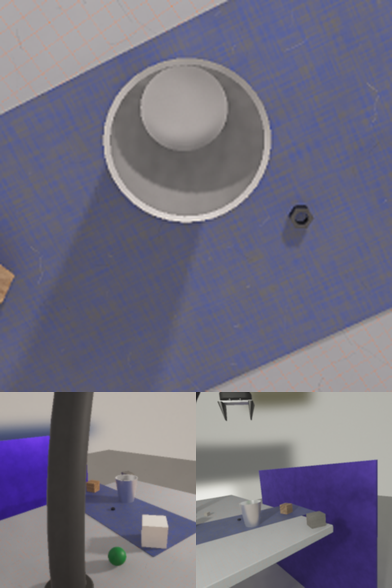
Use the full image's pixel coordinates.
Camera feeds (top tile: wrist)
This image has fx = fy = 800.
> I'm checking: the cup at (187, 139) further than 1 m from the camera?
No.
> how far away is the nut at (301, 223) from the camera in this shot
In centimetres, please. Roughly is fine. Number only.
49
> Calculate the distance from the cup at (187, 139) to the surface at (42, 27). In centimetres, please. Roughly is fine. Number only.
10
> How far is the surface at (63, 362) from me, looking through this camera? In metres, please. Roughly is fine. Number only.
0.52
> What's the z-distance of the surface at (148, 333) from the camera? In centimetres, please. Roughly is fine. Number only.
52
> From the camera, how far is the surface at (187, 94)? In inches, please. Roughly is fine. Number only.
18
